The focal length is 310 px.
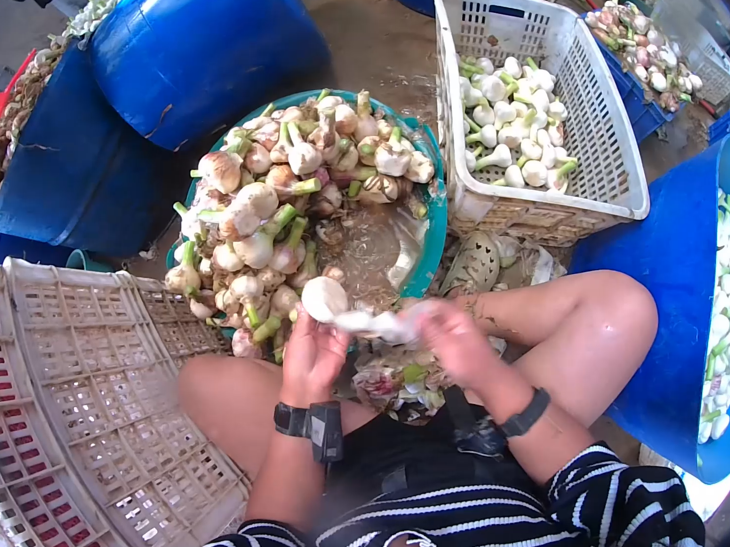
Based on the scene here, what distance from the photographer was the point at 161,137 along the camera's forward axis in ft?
1.786

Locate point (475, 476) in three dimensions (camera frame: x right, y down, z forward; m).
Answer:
(0.129, 0.225, 0.269)

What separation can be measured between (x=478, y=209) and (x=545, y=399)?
32.5 cm

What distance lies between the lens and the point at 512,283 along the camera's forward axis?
2.127 ft

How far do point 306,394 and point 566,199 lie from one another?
1.437 ft

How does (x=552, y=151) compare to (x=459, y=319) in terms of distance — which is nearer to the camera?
(x=459, y=319)

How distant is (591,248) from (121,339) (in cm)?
94.2

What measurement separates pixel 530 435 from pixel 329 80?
93.2cm

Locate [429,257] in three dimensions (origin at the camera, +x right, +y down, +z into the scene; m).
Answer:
(0.112, -0.028, 0.521)

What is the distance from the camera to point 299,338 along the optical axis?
35.8cm

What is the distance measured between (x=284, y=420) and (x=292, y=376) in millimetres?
55

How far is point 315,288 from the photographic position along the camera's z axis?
1.192 ft

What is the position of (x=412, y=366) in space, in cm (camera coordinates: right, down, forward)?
(9.4, 18.2, 57.4)

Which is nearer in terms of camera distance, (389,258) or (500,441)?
(500,441)

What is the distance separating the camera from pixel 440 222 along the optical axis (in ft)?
1.692

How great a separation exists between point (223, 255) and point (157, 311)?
0.863ft

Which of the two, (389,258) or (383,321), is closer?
(383,321)

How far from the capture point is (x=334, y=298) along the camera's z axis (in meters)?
0.366

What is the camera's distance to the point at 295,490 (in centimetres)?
27.8

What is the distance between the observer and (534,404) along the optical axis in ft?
0.886

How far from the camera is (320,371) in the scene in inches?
13.60
